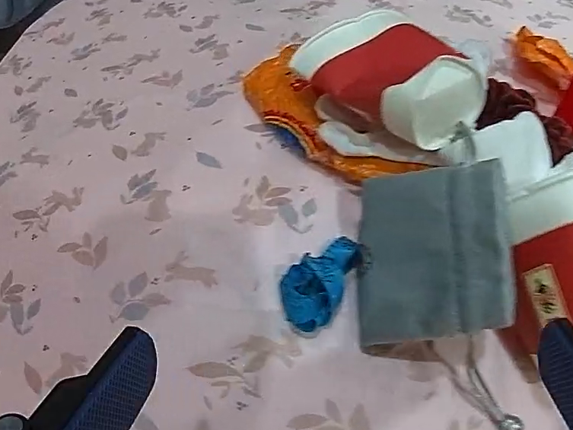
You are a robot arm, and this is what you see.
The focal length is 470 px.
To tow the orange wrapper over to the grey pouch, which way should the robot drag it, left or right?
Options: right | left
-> right
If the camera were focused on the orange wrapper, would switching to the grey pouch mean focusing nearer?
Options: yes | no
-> yes
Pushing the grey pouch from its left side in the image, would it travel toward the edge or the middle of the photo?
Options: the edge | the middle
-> the edge
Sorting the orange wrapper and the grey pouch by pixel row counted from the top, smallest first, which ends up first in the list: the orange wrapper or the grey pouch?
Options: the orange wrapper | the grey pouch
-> the orange wrapper
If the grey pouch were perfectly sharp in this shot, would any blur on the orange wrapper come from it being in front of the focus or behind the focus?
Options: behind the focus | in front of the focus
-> behind the focus
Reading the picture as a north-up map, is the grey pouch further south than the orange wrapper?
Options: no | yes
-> yes
